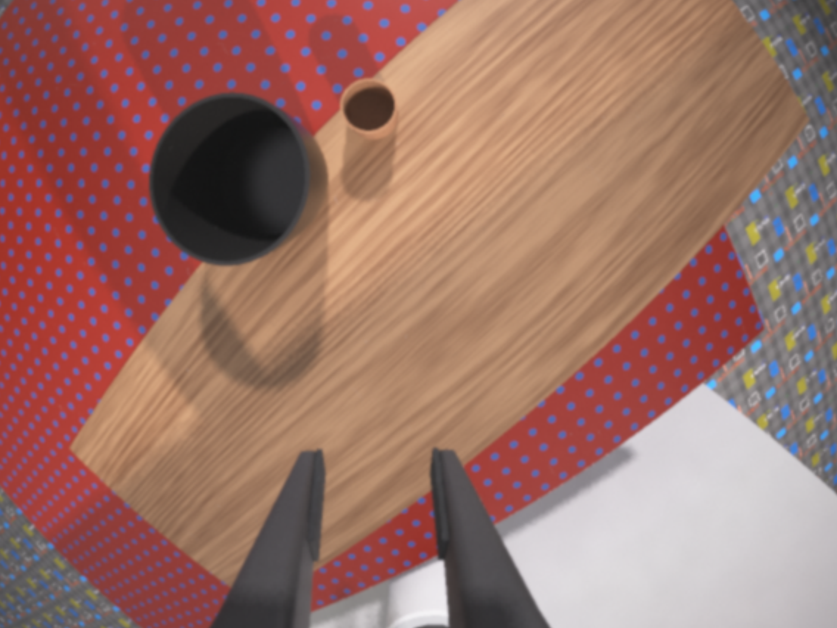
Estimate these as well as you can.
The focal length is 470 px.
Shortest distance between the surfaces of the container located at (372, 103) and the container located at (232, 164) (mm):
20 mm
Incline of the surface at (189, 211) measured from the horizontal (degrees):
88°
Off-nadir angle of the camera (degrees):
15°
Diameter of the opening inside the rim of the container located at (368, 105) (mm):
30 mm
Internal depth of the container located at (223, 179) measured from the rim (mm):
83 mm
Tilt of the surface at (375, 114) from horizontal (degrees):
0°
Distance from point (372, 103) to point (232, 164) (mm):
100 mm
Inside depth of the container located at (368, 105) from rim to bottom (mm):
32 mm
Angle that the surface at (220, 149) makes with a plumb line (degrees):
8°
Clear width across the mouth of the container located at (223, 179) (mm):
82 mm
